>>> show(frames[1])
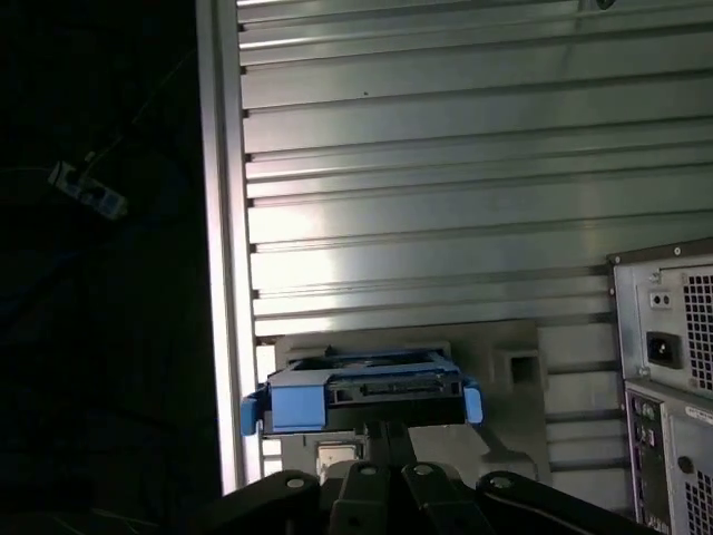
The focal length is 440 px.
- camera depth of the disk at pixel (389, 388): 21.7cm
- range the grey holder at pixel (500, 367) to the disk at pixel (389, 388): 14.7cm
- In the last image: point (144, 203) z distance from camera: 122.7cm
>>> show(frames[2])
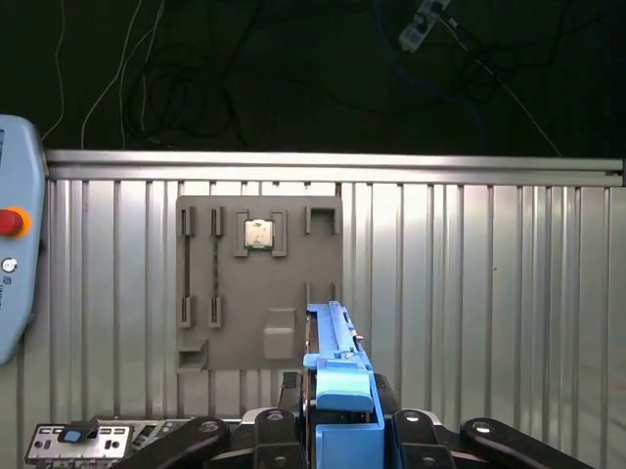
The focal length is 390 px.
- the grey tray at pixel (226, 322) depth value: 47.9cm
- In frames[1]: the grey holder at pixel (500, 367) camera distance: 33.0cm
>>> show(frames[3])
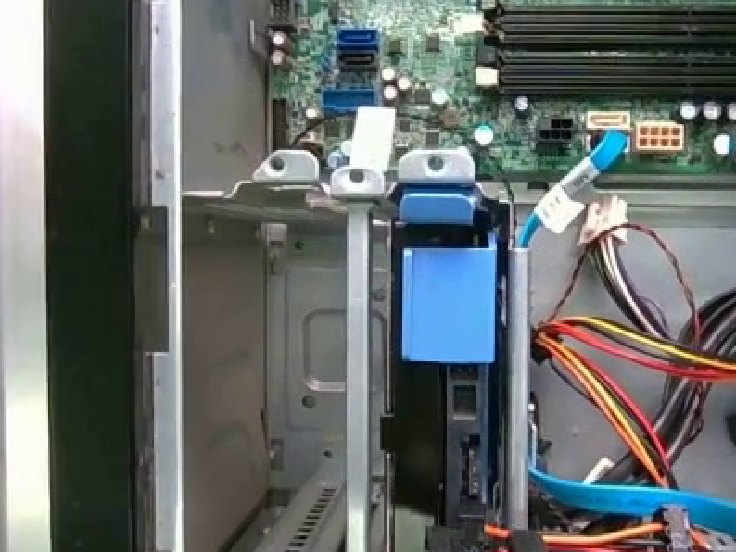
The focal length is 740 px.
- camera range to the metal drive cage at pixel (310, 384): 33.4cm
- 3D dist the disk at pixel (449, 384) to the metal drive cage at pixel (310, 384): 16.8cm
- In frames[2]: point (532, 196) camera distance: 50.2cm
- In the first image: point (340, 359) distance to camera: 33.2cm
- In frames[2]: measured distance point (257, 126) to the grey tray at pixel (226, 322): 96.3cm
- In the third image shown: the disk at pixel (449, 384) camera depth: 17.3cm
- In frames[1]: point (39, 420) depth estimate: 121.0cm
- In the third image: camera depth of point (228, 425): 27.3cm
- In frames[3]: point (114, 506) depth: 16.4cm
